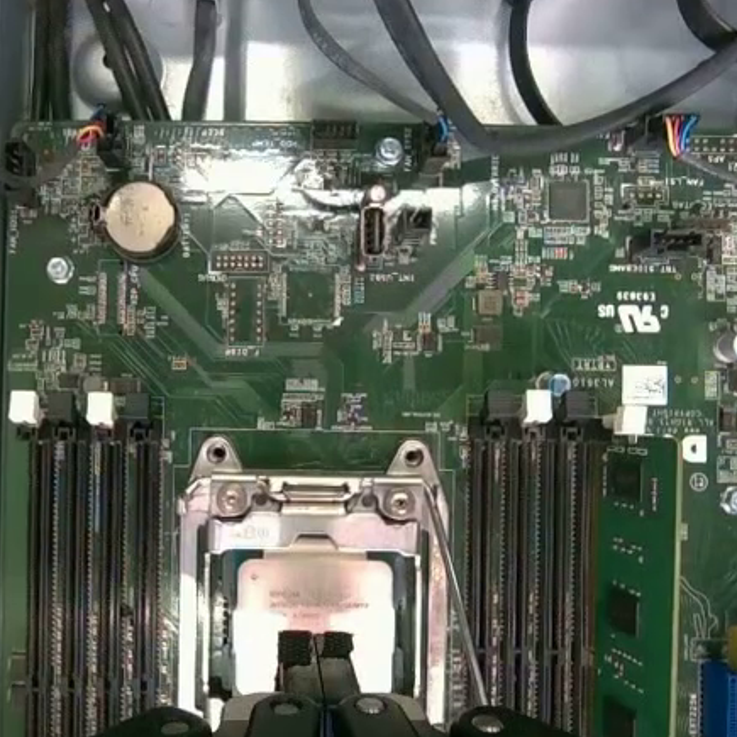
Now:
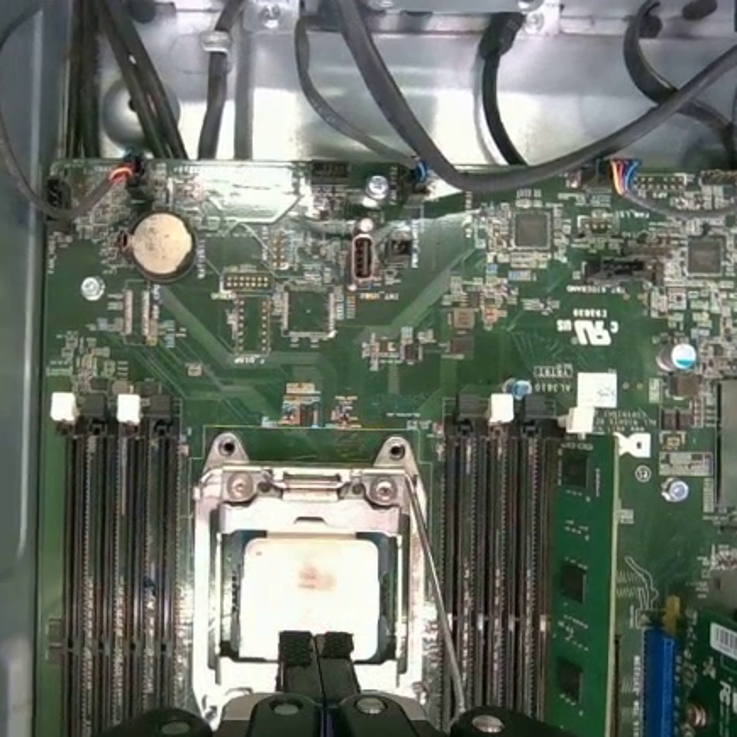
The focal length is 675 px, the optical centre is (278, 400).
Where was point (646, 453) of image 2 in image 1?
[702, 458]
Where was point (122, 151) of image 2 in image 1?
[93, 111]
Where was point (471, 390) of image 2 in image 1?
[500, 386]
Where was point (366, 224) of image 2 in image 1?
[378, 192]
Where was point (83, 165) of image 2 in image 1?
[50, 128]
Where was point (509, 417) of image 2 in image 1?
[546, 417]
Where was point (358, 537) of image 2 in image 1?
[369, 558]
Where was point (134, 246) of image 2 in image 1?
[107, 220]
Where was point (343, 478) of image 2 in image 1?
[351, 489]
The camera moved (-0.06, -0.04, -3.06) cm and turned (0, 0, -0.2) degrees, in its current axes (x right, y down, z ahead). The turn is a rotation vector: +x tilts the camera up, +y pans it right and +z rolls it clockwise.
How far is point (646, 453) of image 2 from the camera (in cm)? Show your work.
Match in image 1: (702, 458)
Lens distortion: small
With the camera's turn undone = (702, 458) rotated by (0, 0, 0.2) degrees = (702, 459)
Parallax in x = 702 - 646 = 56 px
Pixels from centre = 702 - 278 = 424 px
Depth = (focal length * move right - pixels from centre * move ahead) / parallax = (675 * (-0.06) - 424 * (-3.06)) / 56 = (-40.5 - (-1297.44)) / 56 = 1256.94 / 56 = 22.4 cm
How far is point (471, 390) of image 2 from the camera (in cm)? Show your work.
Match in image 1: (500, 386)
Lens distortion: small
With the camera's turn undone = (500, 386) rotated by (0, 0, 0.2) degrees = (500, 387)
Parallax in x = 500 - 471 = 29 px
Pixels from centre = 500 - 278 = 222 px
Depth = (focal length * move right - pixels from centre * move ahead) / parallax = (675 * (-0.06) - 222 * (-3.06)) / 29 = (-40.5 - (-679.32)) / 29 = 638.82 / 29 = 22.0 cm
